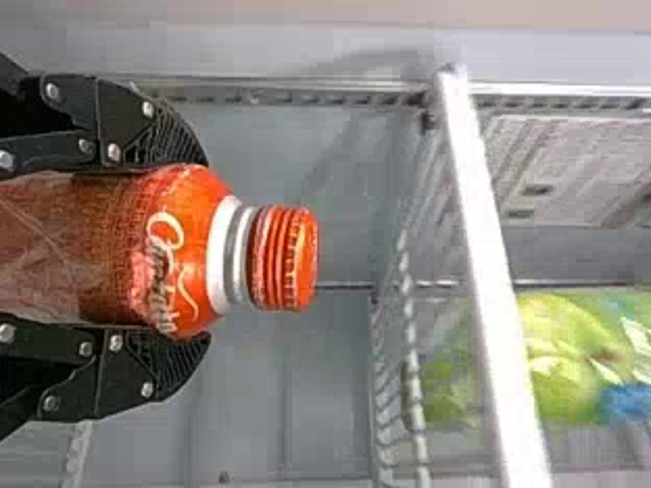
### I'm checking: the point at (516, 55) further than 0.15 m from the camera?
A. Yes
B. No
A

